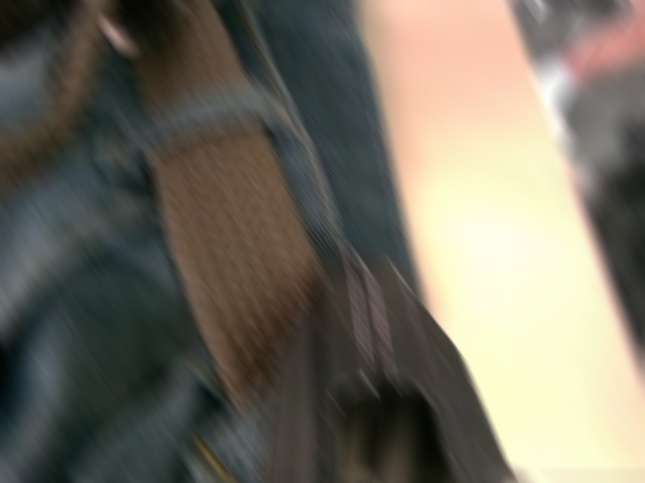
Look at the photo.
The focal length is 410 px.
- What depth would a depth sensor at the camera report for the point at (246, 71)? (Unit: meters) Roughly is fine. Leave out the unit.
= 0.12
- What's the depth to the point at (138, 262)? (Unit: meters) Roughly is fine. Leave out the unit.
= 0.09
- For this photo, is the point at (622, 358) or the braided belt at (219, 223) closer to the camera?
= braided belt at (219, 223)
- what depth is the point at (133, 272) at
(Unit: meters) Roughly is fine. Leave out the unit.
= 0.09
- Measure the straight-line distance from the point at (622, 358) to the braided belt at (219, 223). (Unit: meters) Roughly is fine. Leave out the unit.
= 0.12
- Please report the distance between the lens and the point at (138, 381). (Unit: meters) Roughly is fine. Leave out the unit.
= 0.08
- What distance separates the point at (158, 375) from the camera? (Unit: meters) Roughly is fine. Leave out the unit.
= 0.08
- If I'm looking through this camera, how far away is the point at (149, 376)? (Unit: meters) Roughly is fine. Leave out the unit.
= 0.08
